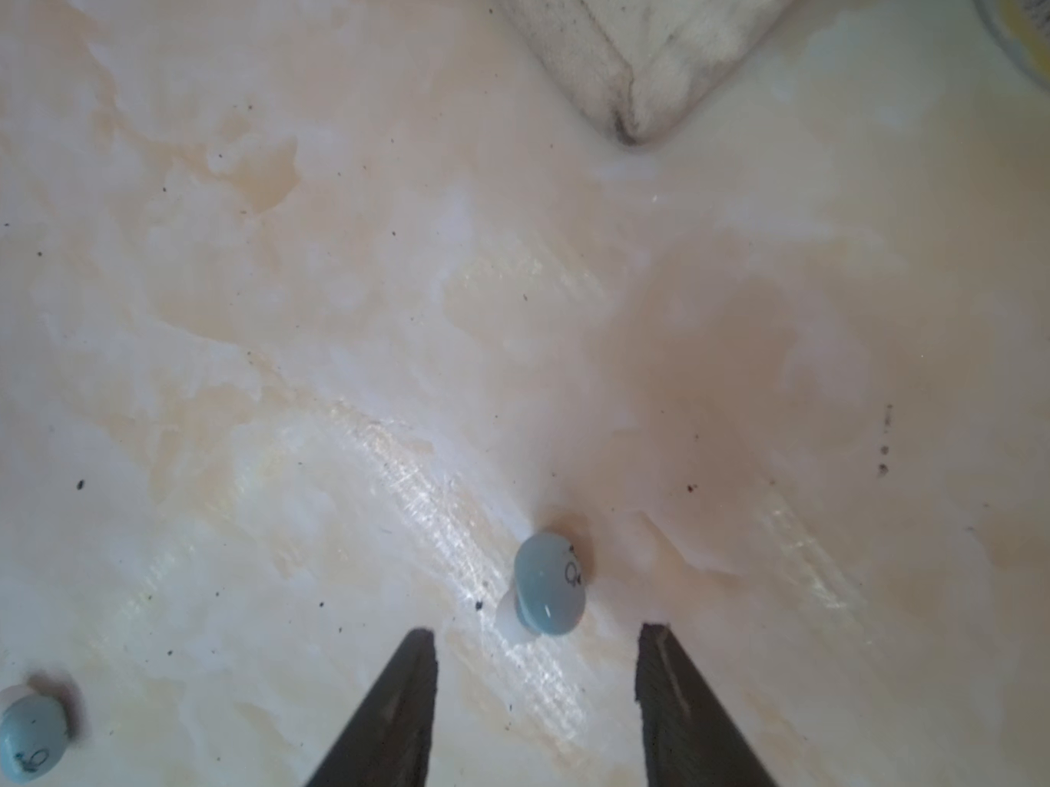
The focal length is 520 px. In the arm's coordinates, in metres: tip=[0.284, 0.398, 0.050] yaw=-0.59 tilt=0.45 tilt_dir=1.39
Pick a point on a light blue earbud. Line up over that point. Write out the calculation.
Light blue earbud: pixel (545, 569)
Spot straight below the gripper: (551, 604)
Error right in the image ~ -0.001 m
Error up in the image ~ 0.007 m
Image right, in the arm's axes = (cos(yaw), sin(yaw)) = (cos(-0.59), sin(-0.59)) = (0.831, -0.556)
Image up, in the arm's axes = (-sin(yaw), cos(yaw)) = (0.556, 0.831)
Move = error right * image right + error up * image up = -0.001 * (0.831, -0.556) + 0.007 * (0.556, 0.831) = (0.003, 0.006) m
Target = tip + move = (0.284, 0.398) + (0.003, 0.006) = (0.287, 0.404) m
Length of the move = sqrt(0.003**2 + 0.006**2) = 0.007 m
Lined up to begin with (within 0.02 m)? 0.007 < 0.02, so yes
